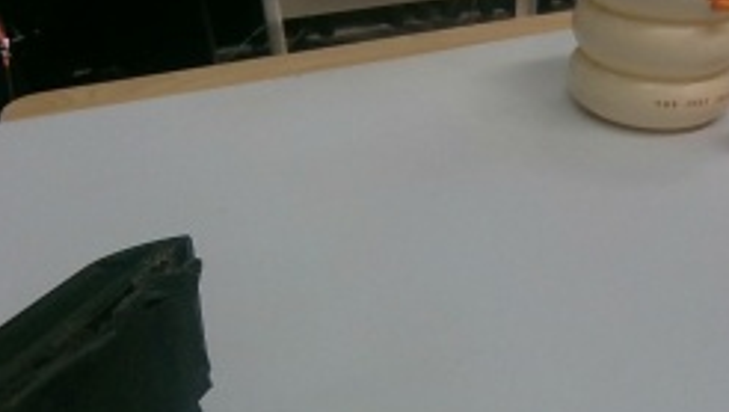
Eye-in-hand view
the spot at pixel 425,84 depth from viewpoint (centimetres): 44.1
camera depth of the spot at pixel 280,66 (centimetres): 53.9
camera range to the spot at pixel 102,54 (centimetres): 198.2
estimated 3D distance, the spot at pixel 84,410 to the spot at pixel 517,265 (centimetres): 22.6
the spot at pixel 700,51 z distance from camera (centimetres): 32.6
